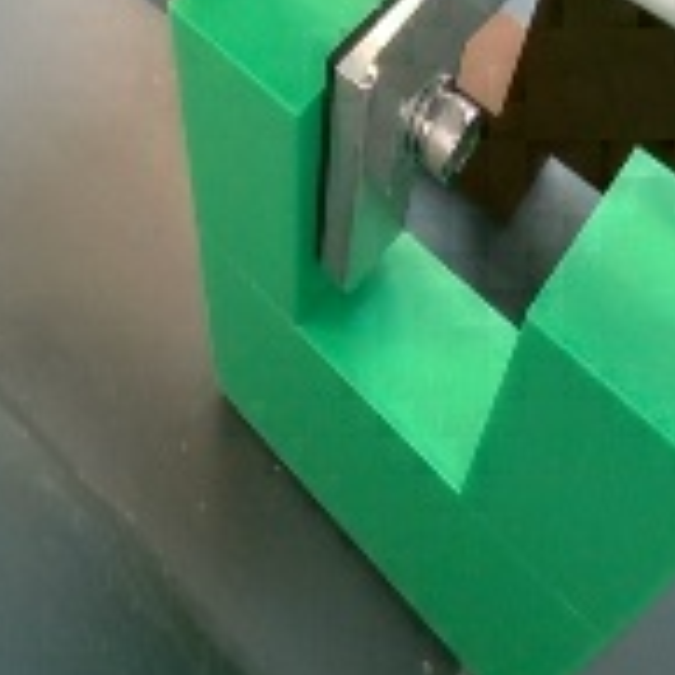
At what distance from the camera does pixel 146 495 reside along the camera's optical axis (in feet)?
0.637

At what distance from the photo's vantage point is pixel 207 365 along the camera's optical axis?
0.211 meters

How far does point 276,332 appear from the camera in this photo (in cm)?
16.0

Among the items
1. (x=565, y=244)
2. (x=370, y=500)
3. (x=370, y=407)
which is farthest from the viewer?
(x=565, y=244)

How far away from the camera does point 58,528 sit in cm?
16.8

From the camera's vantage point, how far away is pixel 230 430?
20.4 centimetres

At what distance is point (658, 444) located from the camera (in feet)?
0.315

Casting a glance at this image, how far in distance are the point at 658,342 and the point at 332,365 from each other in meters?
0.067

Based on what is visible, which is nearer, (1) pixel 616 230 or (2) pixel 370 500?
(1) pixel 616 230

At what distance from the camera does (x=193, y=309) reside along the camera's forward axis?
0.217m

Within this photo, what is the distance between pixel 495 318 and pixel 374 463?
0.034 metres

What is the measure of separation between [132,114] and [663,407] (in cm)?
19.4

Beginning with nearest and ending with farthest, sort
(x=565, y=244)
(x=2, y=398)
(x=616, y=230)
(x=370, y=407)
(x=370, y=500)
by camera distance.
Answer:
1. (x=616, y=230)
2. (x=370, y=407)
3. (x=370, y=500)
4. (x=2, y=398)
5. (x=565, y=244)

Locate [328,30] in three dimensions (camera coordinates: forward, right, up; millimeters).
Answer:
(119, -2, 38)

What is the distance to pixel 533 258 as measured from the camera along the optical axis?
237 millimetres

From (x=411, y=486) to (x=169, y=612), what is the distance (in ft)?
0.213

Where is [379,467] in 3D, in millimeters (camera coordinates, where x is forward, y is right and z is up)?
(158, 9, -21)

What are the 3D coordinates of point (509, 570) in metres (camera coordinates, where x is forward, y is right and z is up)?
(0.141, 0.032, -0.033)

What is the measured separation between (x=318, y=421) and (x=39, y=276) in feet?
0.339

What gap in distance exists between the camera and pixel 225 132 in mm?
130

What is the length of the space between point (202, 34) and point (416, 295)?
0.204 feet

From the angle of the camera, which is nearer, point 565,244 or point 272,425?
point 272,425

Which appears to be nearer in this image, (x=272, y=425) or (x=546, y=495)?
(x=546, y=495)
